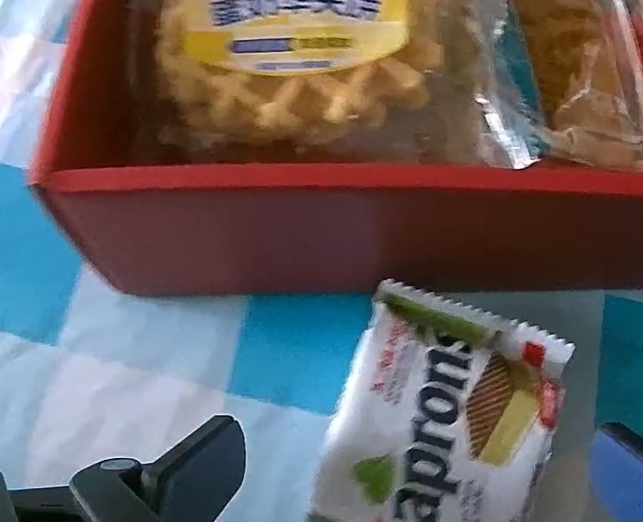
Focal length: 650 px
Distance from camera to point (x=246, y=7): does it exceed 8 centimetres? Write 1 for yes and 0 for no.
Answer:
1
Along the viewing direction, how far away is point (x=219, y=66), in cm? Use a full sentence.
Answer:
The camera is separated from point (x=219, y=66) by 15.3 centimetres.
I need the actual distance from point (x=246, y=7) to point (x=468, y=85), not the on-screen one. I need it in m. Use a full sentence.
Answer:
A string stretched from point (x=246, y=7) to point (x=468, y=85) would measure 0.061 metres.
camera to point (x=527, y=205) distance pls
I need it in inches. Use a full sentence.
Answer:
Point (x=527, y=205) lies at roughly 5.5 inches from the camera.
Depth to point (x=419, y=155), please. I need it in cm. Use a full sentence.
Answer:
Point (x=419, y=155) lies at roughly 15.8 centimetres from the camera.
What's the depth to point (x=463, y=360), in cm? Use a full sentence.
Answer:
Measured from the camera, point (x=463, y=360) is 16.9 centimetres away.
